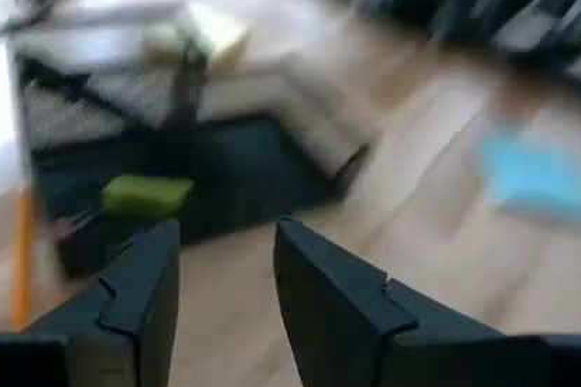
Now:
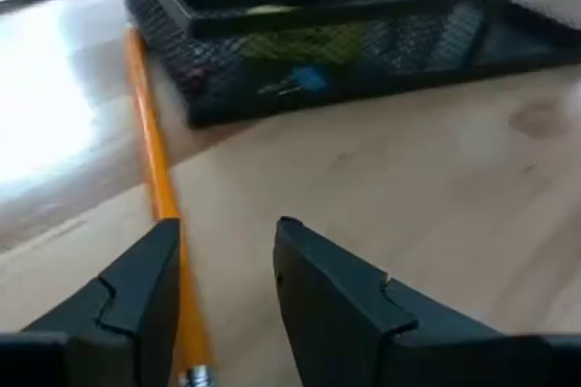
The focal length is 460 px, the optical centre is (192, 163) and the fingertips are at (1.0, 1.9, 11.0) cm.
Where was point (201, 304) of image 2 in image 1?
out of view
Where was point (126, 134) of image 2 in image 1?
[8, 296]
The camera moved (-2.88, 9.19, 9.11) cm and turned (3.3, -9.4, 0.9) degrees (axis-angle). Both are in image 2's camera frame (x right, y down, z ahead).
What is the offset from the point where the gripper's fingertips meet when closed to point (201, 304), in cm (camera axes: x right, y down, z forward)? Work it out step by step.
In image 1: out of view, so can't triangulate
Depth by eye ~ 10.7 cm
Right of the camera = (x - centre x) * depth / focal length = (201 - 192) * 10.7 / 460 = 0.2 cm
Down from the camera = (y - centre y) * depth / focal length = (304 - 163) * 10.7 / 460 = 3.3 cm
From the fingertips = (right, down, depth) - fingertips = (0.2, 3.3, 10.7) - (1.0, 1.9, 11.0) = (-0.8, 1.4, -0.3) cm
Between the fingers? maybe
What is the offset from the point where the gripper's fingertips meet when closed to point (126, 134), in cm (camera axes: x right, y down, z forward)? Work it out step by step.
In image 1: (8, 296)
Lens distortion: small
With the camera's turn undone = (8, 296) rotated by (-3.3, 9.4, -0.9) degrees = (91, 320)
Parallax in y = 320 - 134 = 186 px
Pixels from centre = 320 - 163 = 157 px
Depth = (focal length * move down - pixels from centre * move ahead) / parallax = (460 * 9.19 - 157 * 9.11) / 186 = (4227.4 - 1430.27) / 186 = 2797.13 / 186 = 15.0 cm
Right of the camera = (x - centre x) * depth / focal length = (126 - 192) * 15.0 / 460 = -2.2 cm
Down from the camera = (y - centre y) * depth / focal length = (134 - 163) * 15.0 / 460 = -0.9 cm
From the fingertips = (right, down, depth) - fingertips = (-2.2, -0.9, 15.0) - (1.0, 1.9, 11.0) = (-3.2, -2.8, 4.0) cm
Between the fingers? no
